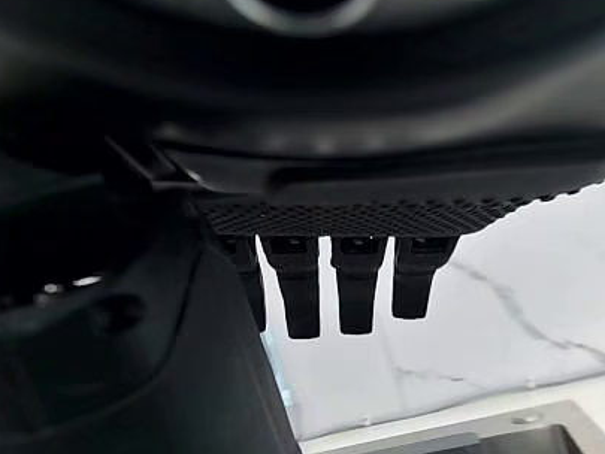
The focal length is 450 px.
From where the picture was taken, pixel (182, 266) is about 6.2 centimetres away.
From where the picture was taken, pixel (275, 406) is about 7.9 centimetres away.
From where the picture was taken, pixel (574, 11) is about 4.9 centimetres away.
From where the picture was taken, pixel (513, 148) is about 6.1 centimetres away.
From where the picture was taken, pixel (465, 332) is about 52.1 centimetres away.
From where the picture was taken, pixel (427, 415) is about 51.7 centimetres away.
